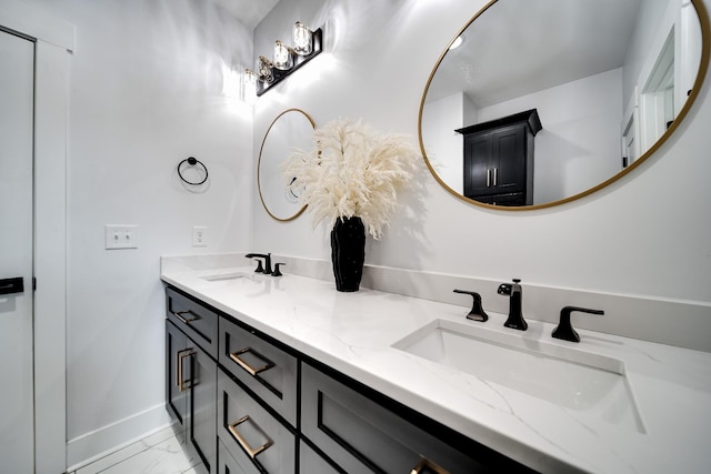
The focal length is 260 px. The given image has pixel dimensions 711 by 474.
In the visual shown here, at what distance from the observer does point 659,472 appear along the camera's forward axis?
0.27 meters

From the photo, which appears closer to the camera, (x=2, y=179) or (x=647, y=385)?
(x=647, y=385)

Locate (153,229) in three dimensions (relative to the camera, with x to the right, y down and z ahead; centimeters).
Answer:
(-112, -4, 147)

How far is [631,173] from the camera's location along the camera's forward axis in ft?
2.20

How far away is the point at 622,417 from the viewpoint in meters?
0.42

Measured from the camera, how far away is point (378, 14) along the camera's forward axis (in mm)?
1189

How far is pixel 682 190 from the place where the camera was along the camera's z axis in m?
0.61

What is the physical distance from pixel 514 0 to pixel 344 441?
4.27ft

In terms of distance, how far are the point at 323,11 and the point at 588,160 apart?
149cm

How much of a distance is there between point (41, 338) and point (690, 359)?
215cm

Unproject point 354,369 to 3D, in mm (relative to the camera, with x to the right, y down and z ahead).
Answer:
(-1, 245, 490)

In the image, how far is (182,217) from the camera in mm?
1580

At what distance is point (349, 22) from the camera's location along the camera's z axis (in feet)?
4.31

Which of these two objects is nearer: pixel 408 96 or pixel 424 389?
pixel 424 389

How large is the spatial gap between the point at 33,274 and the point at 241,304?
3.47 feet

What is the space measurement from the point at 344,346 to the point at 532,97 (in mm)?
903

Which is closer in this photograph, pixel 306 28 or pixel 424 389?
pixel 424 389

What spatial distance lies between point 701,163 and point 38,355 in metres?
2.32

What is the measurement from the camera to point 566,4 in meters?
0.75

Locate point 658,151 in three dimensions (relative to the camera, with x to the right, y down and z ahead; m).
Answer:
(0.73, -0.21, 0.64)

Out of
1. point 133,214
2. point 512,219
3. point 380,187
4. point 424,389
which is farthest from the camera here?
point 133,214

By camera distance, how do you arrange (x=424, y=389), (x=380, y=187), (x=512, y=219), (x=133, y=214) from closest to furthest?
(x=424, y=389), (x=512, y=219), (x=380, y=187), (x=133, y=214)

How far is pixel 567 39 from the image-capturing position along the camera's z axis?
0.76 meters
